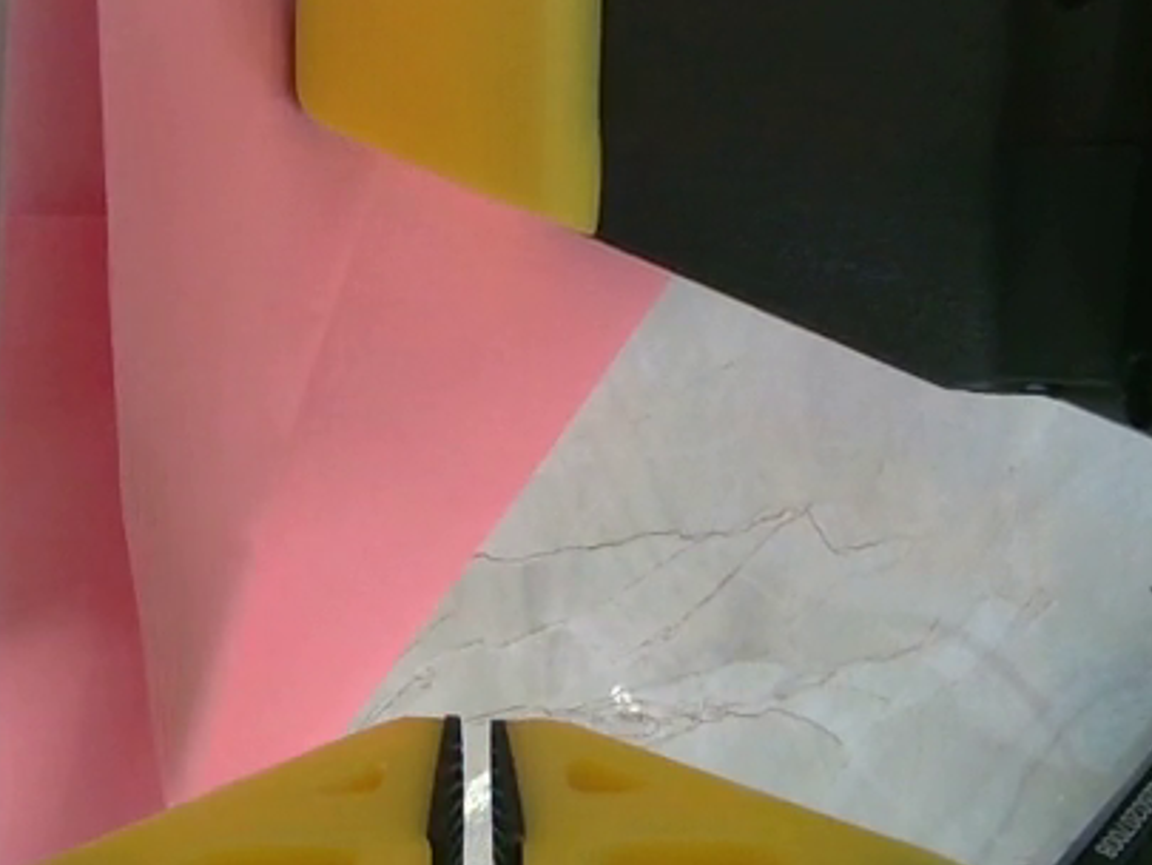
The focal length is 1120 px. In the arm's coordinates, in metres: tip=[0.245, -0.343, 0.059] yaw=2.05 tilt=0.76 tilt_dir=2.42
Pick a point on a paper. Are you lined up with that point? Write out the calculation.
Paper: pixel (328, 354)
Going straight down, the gripper lands at: (226, 614)
Gap right in the image ≈ 0.014 m
Gap up in the image ≈ 0.027 m
Image right, in the arm's axes = (cos(yaw), sin(yaw)) = (cos(2.05), sin(2.05)) = (-0.461, 0.887)
Image up, in the arm's axes = (-sin(yaw), cos(yaw)) = (-0.887, -0.461)
Move = gap right × image right + gap up × image up = 0.014 × (-0.461, 0.887) + 0.027 × (-0.887, -0.461) = (-0.030, 0.000) m
New position = tip + move = (0.245, -0.343) + (-0.030, 0.000) = (0.215, -0.343) m
Length of the move = √((-0.030)² + 0.000²) = 0.030 m
Lined up (within 0.02 m)? 0.030 ≥ 0.02, so no
